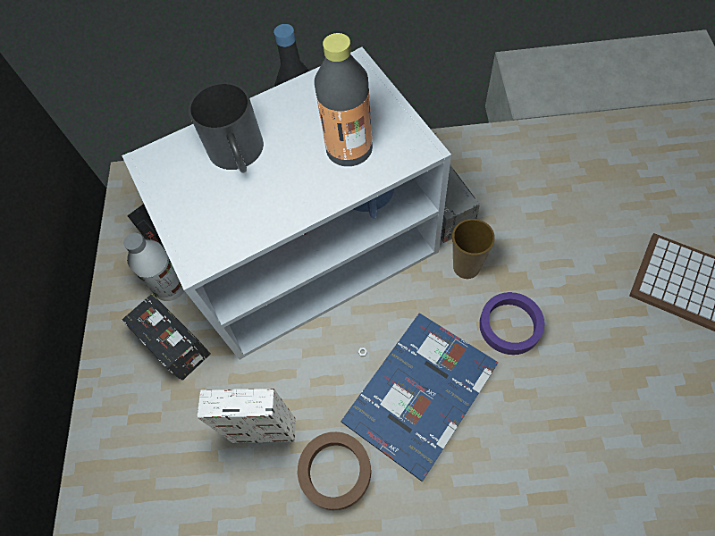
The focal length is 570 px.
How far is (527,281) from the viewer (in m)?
0.973

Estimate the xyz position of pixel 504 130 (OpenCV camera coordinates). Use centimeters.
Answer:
(29.1, -27.2, 112.6)

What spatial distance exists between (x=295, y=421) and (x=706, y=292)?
27.39 inches

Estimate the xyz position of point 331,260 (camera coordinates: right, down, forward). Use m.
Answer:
(-0.040, -0.011, 0.855)

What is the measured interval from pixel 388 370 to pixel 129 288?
0.488 meters

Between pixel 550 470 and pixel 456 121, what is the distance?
1.631 meters

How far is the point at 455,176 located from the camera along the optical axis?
98.7 centimetres

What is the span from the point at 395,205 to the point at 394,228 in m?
0.043

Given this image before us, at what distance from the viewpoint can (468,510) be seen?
32.11 inches

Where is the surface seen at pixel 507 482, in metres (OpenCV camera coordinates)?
(0.218, 0.313, 0.829)

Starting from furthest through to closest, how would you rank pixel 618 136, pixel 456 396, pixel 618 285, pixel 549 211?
pixel 618 136
pixel 549 211
pixel 618 285
pixel 456 396

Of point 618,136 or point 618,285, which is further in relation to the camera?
point 618,136

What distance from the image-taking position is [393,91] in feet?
2.712

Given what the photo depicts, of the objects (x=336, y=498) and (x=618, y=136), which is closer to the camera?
(x=336, y=498)

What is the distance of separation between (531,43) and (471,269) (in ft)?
5.896

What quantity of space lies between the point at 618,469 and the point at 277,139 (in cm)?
68.4

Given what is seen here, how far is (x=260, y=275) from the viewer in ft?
2.794

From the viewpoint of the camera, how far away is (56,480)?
956mm

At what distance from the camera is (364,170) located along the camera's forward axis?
0.766 meters

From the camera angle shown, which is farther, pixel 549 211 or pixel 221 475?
pixel 549 211

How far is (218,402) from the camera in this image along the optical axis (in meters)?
0.732

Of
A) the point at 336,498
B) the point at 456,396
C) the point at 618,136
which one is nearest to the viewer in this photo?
the point at 336,498

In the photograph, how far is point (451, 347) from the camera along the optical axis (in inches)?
36.15
